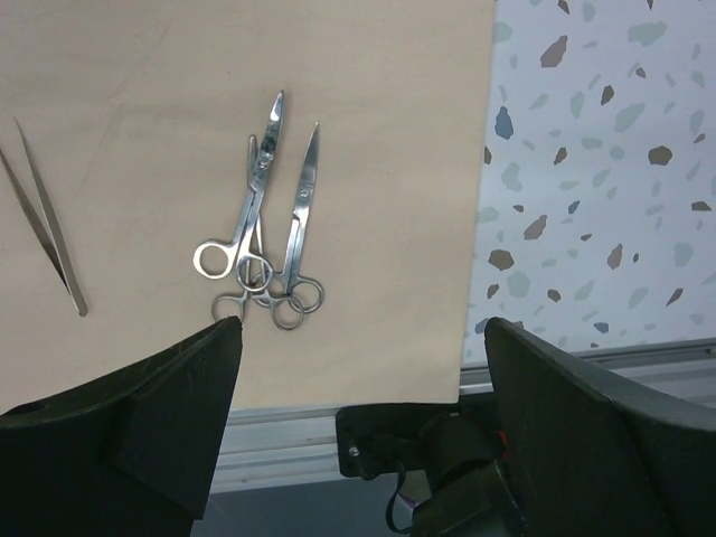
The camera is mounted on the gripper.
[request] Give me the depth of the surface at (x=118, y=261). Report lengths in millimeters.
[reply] Approximately 303 millimeters.
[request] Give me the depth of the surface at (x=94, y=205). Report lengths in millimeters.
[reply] Approximately 287 millimeters.
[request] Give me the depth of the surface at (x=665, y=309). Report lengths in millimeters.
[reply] Approximately 369 millimeters.
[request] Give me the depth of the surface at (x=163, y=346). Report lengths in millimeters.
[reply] Approximately 330 millimeters.
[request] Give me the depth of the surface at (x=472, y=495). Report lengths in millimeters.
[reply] Approximately 271 millimeters.
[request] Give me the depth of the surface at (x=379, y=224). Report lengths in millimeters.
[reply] Approximately 313 millimeters.
